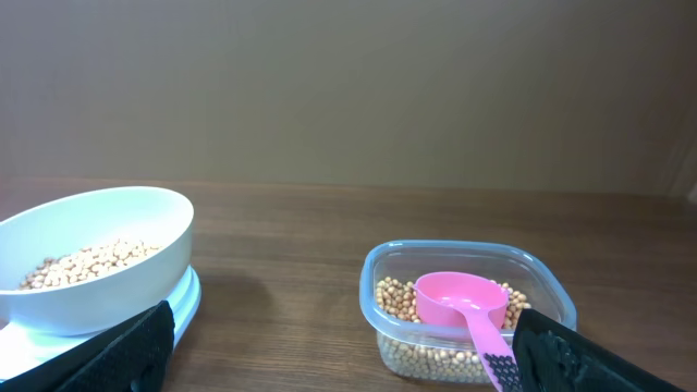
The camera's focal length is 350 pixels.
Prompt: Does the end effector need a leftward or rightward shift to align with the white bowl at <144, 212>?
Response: left

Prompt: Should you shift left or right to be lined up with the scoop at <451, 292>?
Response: right

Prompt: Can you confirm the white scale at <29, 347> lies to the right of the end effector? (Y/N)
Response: N

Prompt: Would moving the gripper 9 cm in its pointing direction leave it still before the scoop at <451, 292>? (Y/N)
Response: Y

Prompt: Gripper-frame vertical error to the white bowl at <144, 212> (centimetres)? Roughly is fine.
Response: down 10 cm

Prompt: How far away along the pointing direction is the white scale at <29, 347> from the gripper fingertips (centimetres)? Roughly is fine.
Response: approximately 13 cm

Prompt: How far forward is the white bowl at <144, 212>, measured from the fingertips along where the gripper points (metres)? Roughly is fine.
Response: approximately 0.26 m

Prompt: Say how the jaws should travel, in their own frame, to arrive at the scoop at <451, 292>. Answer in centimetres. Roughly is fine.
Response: right 10 cm, then down 14 cm, then forward 18 cm

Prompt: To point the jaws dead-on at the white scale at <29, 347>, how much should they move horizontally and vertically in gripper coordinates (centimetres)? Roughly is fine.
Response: left 25 cm, then down 15 cm

